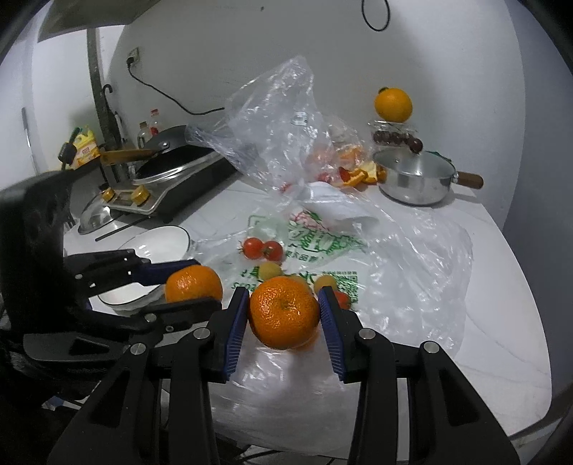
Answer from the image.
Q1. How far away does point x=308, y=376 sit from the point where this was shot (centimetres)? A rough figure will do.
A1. Roughly 15 cm.

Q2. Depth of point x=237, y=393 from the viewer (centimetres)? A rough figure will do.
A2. It's roughly 15 cm from the lens.

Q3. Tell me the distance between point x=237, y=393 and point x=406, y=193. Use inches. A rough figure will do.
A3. 15 in

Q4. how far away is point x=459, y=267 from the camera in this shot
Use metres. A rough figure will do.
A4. About 0.16 m from the camera.

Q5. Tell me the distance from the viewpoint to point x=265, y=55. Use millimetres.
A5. Maybe 515 mm.

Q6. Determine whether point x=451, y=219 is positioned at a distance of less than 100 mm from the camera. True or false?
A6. false

